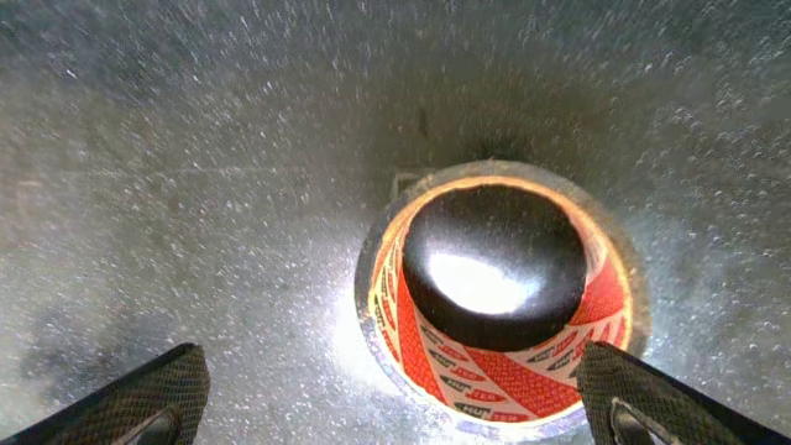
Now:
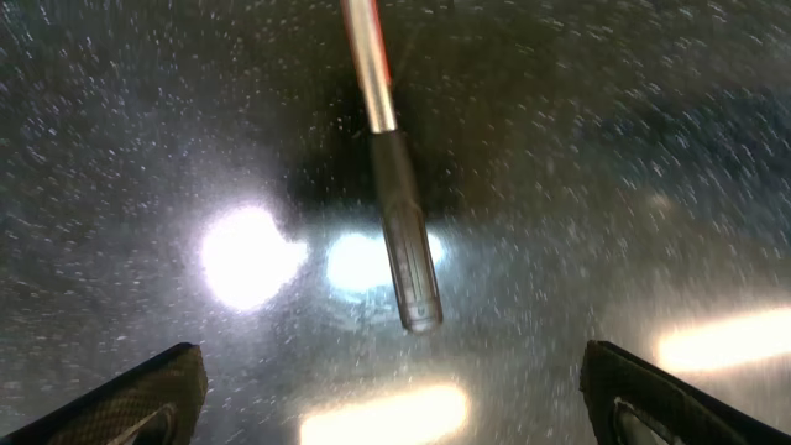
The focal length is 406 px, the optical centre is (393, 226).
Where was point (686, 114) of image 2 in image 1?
out of view
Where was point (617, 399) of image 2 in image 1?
on the gripper
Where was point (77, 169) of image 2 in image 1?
out of view
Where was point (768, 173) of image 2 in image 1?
out of view
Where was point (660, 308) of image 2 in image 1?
out of view
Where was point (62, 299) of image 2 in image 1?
out of view
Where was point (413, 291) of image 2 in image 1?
out of view
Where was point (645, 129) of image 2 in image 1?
out of view
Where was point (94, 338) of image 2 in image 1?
out of view
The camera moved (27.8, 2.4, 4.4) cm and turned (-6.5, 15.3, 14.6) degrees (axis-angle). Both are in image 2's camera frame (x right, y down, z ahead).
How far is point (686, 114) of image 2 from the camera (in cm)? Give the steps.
Match in image 1: out of view, so can't triangulate
Depth by eye: about 16.2 cm
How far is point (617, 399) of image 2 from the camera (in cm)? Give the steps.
Match in image 1: it moves with the camera, so can't triangulate
Depth by eye: about 8.3 cm
